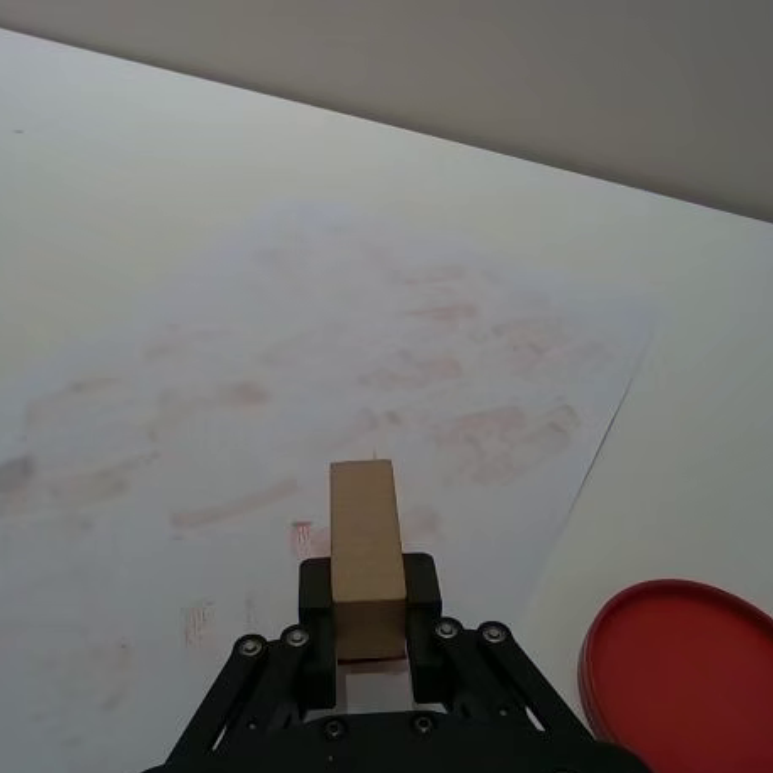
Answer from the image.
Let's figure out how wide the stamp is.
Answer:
Around 0.8 inches, I'd say.
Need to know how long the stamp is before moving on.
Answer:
2.1 inches or so.
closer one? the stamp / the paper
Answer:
The stamp is the nearer one.
